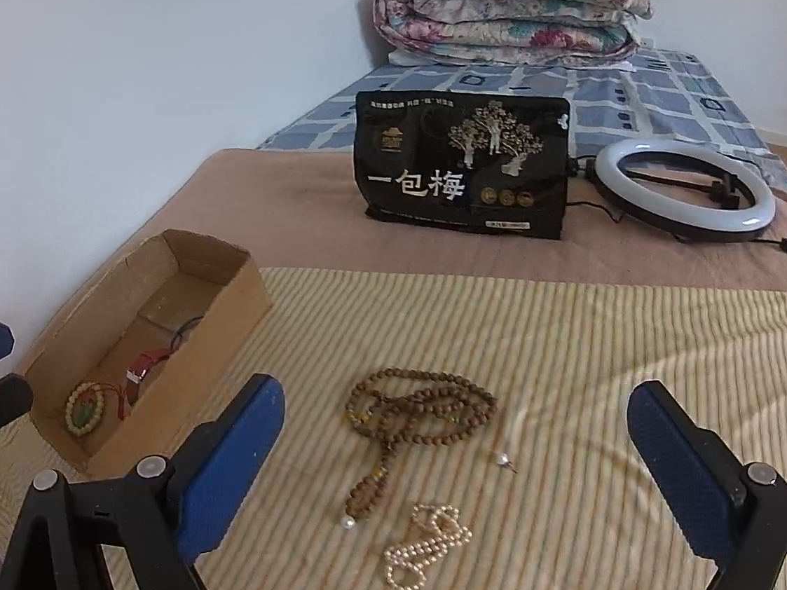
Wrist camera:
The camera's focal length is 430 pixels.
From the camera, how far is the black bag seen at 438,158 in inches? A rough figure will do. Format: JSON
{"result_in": 18}
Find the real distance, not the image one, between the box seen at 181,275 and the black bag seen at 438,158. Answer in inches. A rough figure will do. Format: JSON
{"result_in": 13}
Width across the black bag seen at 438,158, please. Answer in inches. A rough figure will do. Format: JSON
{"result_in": 6}
